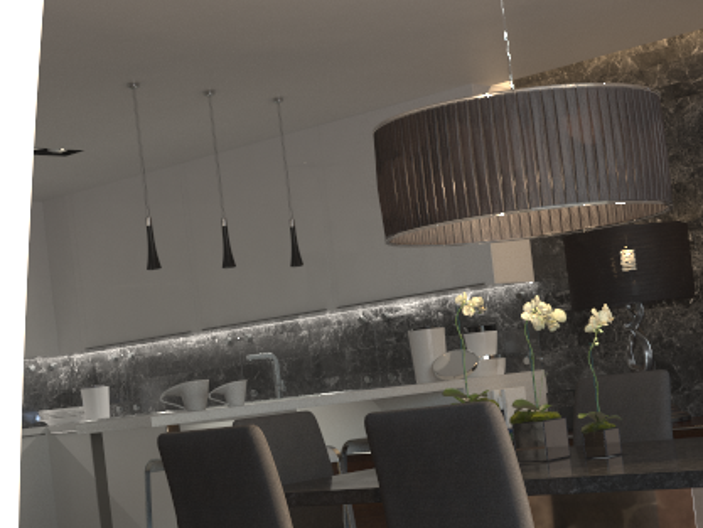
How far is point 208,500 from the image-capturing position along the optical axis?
3.62 metres

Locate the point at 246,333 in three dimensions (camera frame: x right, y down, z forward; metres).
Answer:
(-0.65, 0.43, 9.27)

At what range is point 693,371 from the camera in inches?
283

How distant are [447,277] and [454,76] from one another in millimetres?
1055

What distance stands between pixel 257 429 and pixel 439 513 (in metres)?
0.55

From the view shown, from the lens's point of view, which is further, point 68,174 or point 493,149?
point 68,174

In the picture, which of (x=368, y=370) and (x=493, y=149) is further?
(x=368, y=370)

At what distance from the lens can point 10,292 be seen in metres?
0.43

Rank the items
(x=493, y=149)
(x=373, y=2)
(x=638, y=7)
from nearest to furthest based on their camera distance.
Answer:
(x=493, y=149) → (x=373, y=2) → (x=638, y=7)

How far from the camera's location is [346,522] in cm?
641

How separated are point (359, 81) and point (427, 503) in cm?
439

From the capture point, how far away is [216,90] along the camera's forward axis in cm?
715

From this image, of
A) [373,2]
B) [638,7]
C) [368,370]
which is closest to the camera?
[373,2]

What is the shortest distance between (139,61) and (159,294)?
10.2 ft

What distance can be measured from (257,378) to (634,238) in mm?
3186

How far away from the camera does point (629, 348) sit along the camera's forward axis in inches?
277

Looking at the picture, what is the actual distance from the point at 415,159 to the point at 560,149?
1.26 ft

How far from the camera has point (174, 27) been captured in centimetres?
591

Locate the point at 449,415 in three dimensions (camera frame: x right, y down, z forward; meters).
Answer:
(0.20, 0.32, 3.07)

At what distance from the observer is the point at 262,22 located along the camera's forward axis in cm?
597

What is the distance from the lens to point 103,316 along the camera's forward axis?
9.69 metres

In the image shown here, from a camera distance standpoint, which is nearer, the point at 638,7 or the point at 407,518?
the point at 407,518

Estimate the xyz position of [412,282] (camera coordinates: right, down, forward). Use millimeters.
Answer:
(327, 101, 7942)
